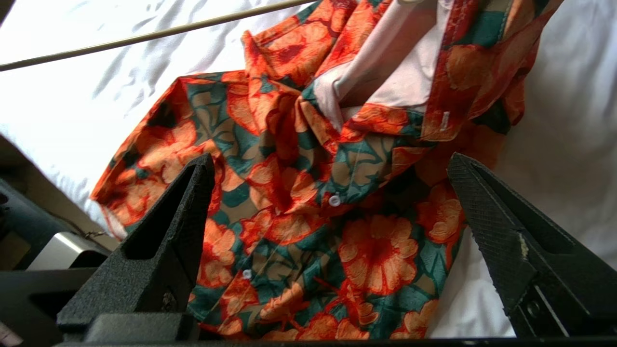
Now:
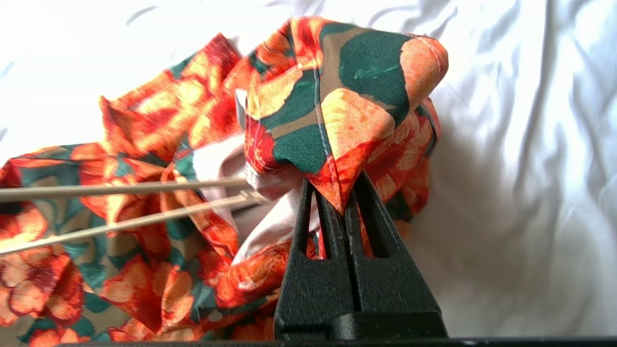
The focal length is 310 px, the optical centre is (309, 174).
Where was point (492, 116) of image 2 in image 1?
[586, 52]
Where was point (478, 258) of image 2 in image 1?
[565, 173]
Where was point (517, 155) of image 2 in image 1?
[609, 86]
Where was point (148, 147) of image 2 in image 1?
[285, 72]
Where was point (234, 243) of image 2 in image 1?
hidden
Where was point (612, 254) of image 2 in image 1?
out of view
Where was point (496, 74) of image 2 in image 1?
[592, 14]
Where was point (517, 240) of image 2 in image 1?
[604, 159]
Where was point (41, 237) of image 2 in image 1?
[192, 145]
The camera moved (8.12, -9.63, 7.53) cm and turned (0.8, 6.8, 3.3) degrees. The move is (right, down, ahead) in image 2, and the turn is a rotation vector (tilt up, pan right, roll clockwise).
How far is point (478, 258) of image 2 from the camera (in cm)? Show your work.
In image 1: (565, 173)
Lens distortion: small
Corrected for the turn = (565, 173) rotated by (-0.8, -6.8, -3.3) degrees = (508, 165)
Shift in y = 165 − 258 = -93 px
Pixels from centre = 165 − 174 = -9 px
Depth = (focal length × move down − pixels from centre × move ahead) ÷ shift = (310 × (-9.63) − (-9) × 7.53) ÷ (-93) = (-2985.3 − (-67.77)) ÷ (-93) = -2917.53 ÷ (-93) = 31.4 cm
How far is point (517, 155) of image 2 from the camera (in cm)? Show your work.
In image 1: (609, 86)
Lens distortion: small
Corrected for the turn = (609, 86) rotated by (-0.8, -6.8, -3.3) degrees = (539, 84)
Shift in y = 84 − 155 = -71 px
Pixels from centre = 84 − 174 = -90 px
Depth = (focal length × move down − pixels from centre × move ahead) ÷ shift = (310 × (-9.63) − (-90) × 7.53) ÷ (-71) = (-2985.3 − (-677.7)) ÷ (-71) = -2307.6 ÷ (-71) = 32.5 cm
